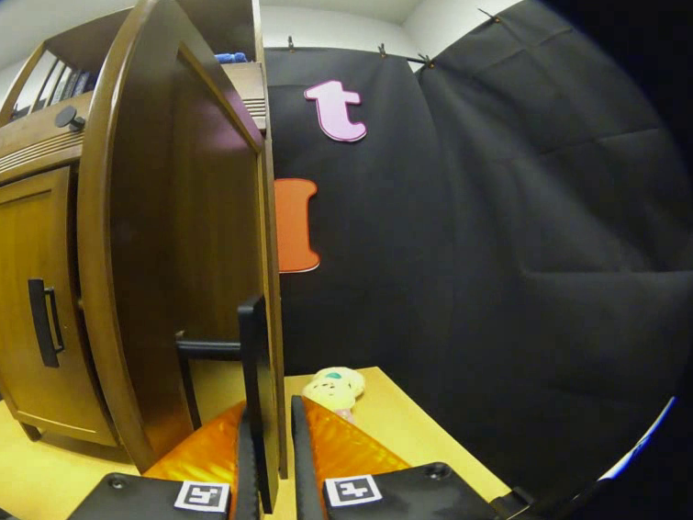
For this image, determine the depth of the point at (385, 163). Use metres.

Roughly 0.329 metres.

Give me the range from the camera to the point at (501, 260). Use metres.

Roughly 0.315 metres.

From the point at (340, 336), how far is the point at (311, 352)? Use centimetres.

Roughly 3.8 centimetres.

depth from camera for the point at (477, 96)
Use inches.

Roughly 12.4 inches.

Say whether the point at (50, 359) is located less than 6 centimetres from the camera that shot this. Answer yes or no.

No.

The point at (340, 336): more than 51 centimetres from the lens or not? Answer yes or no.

No.

